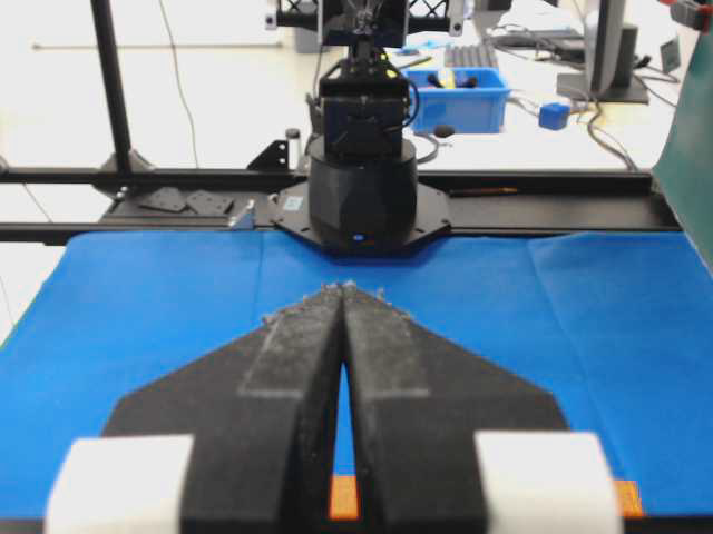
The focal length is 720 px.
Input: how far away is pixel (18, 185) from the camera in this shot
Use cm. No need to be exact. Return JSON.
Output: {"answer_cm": 93}
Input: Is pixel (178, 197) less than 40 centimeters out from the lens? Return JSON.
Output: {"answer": false}
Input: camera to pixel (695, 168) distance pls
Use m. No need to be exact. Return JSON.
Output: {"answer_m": 0.76}
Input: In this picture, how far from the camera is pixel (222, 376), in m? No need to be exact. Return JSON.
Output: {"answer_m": 0.10}
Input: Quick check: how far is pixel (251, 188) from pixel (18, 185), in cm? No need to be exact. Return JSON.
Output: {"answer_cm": 30}
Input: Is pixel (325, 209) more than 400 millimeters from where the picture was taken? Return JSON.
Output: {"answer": true}
